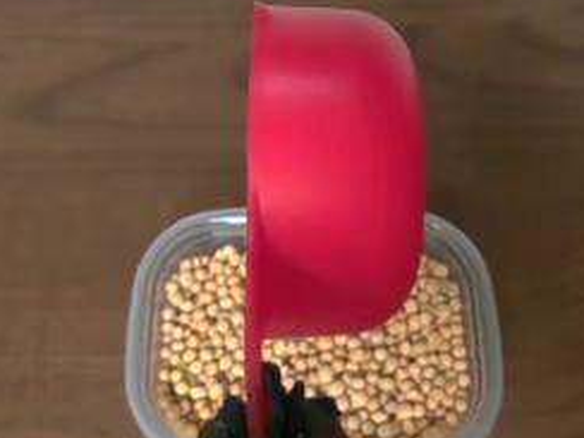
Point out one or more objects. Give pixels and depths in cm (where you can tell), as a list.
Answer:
- red scoop [331, 163]
- beans [410, 367]: 35.0 cm
- clear tub [142, 367]

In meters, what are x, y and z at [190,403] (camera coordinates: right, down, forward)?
(-0.045, 0.081, 0.341)

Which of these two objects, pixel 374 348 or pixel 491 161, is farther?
pixel 491 161

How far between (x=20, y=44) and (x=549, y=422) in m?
0.382

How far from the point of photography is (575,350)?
407 millimetres

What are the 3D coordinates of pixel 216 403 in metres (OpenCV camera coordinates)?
(-0.034, 0.081, 0.342)

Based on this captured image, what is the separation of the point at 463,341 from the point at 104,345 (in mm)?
185

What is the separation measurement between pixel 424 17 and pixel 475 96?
2.50 inches

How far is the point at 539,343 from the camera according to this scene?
1.341 feet

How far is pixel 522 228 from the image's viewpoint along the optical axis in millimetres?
434

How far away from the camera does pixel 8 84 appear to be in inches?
18.75

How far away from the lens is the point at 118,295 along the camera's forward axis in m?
0.421

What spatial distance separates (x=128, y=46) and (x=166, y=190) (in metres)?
0.106

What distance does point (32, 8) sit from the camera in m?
0.500

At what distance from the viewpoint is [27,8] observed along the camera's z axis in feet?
1.639

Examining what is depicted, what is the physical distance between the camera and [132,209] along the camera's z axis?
44.1 cm

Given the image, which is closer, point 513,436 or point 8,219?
point 513,436

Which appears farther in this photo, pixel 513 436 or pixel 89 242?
pixel 89 242
